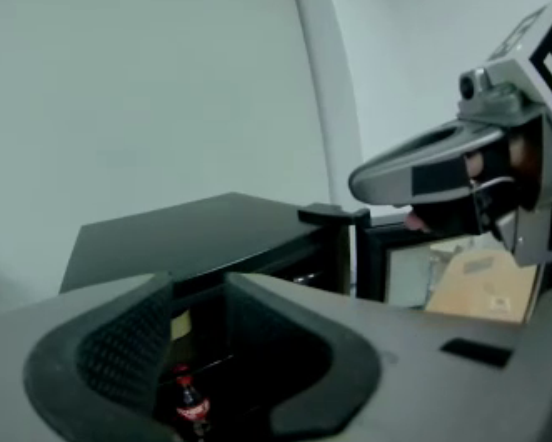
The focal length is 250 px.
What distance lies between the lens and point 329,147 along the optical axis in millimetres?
1421

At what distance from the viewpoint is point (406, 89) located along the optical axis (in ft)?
5.754

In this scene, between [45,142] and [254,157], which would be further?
[254,157]

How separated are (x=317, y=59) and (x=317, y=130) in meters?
0.412

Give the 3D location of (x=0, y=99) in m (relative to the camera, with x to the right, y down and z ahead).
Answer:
(-0.813, -0.317, 0.399)

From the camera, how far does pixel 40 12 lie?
38.7 cm

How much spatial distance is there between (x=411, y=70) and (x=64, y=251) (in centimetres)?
255.1

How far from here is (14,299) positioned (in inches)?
21.88

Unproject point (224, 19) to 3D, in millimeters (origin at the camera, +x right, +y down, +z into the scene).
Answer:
(-183, -882, 861)

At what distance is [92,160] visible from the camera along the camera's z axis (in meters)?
0.650

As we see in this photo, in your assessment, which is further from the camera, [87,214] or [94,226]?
[87,214]

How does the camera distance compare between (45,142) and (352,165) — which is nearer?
(45,142)

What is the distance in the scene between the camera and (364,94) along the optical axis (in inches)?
51.05

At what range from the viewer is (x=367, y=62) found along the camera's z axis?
4.321 feet

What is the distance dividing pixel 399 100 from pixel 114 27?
71.61 inches

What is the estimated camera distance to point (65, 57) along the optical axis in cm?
49.9

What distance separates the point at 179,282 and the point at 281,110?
109.6cm
